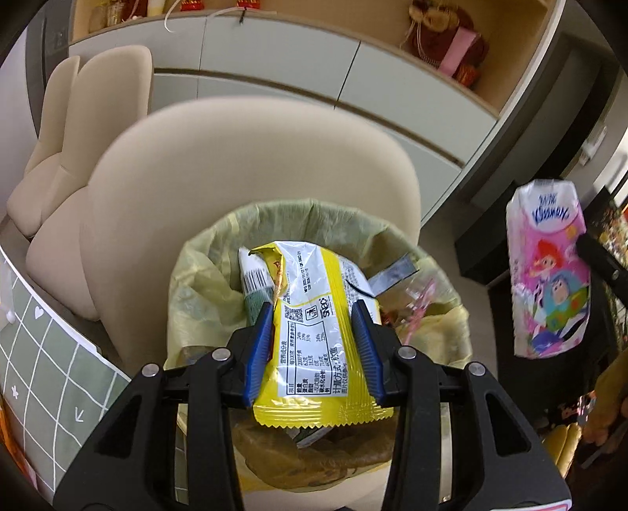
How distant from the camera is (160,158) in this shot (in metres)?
0.142

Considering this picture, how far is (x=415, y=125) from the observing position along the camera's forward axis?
0.537 meters

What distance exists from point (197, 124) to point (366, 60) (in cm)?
50.6

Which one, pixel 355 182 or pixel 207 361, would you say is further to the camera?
pixel 355 182

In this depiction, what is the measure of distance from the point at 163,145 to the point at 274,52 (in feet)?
1.717

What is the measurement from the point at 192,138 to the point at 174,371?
0.510 feet

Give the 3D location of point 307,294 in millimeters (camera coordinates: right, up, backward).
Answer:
(-2, -22, -123)

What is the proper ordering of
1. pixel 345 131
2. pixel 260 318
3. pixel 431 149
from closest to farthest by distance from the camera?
pixel 260 318 < pixel 345 131 < pixel 431 149

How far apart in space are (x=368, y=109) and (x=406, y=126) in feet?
0.362

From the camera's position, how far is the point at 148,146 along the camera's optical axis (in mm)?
134

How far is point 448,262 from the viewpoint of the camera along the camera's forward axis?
1.478 metres

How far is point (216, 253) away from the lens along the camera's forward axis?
155 mm

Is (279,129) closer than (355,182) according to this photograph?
Yes

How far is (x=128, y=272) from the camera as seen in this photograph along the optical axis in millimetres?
162

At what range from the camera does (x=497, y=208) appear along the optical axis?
1.227 meters

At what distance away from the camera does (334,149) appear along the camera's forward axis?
0.673 ft

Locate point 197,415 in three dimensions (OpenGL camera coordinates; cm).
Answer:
(-3.1, -4.4, -4.8)

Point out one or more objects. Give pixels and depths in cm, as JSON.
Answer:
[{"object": "yellow wrapper", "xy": [320, 334], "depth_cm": 10.8}]
